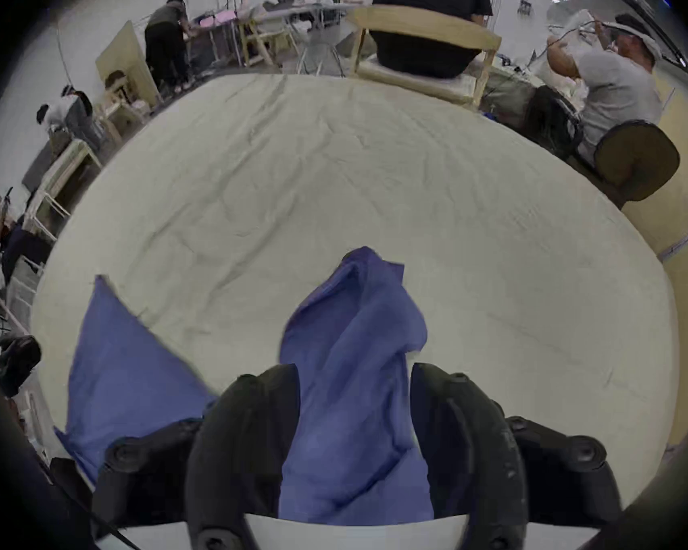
- point [240, 125] depth: 0.387 m
- nearest pick (point [506, 127], point [371, 279]): point [371, 279]
- depth to point [359, 295]: 0.225 m
- depth to point [202, 194]: 0.308 m
- sensor-to-point [230, 120] distance: 0.401 m
- point [392, 362] camera distance: 0.200 m
